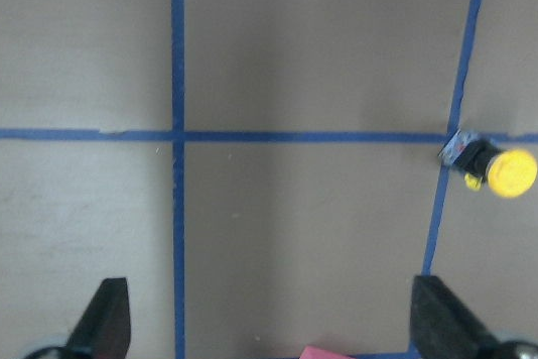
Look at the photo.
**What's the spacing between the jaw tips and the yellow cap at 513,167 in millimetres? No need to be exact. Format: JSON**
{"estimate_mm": 276}

